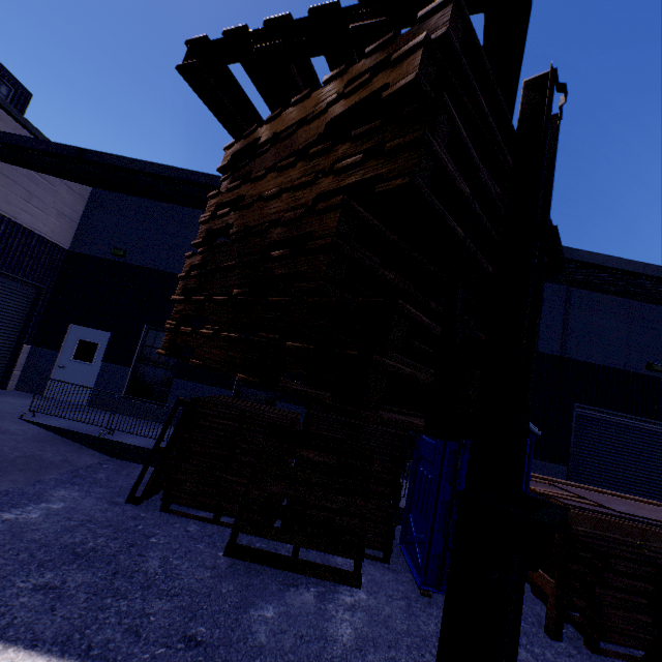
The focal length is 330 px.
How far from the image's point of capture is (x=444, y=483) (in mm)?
5172

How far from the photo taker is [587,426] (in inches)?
433

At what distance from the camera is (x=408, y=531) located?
6141mm

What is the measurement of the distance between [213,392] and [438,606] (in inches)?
332

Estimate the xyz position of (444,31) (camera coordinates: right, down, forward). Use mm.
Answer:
(446, -1179, 1303)

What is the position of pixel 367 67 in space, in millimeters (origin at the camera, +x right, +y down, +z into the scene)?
(180, -1294, 1627)

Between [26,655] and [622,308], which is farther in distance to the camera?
[622,308]

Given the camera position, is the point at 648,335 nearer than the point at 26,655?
No

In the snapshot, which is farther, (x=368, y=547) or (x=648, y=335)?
(x=648, y=335)

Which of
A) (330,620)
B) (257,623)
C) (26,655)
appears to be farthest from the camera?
(330,620)

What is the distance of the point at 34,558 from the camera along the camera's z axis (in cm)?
379

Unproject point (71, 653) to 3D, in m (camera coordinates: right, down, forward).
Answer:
(-2.16, 2.68, 2.76)

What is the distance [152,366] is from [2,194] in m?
6.23

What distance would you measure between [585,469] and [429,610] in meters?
9.41

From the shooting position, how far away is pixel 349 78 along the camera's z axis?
1717mm

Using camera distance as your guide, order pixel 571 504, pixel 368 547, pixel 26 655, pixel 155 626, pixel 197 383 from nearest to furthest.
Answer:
pixel 26 655 < pixel 155 626 < pixel 571 504 < pixel 368 547 < pixel 197 383

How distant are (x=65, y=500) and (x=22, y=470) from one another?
4.55 ft

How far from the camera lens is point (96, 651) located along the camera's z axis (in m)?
2.82

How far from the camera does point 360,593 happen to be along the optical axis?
4520 mm

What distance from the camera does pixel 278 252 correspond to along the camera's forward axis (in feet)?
5.40

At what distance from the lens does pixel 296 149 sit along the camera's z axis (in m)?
1.91

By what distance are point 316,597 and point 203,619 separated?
1.43 metres

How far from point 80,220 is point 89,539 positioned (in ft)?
38.4
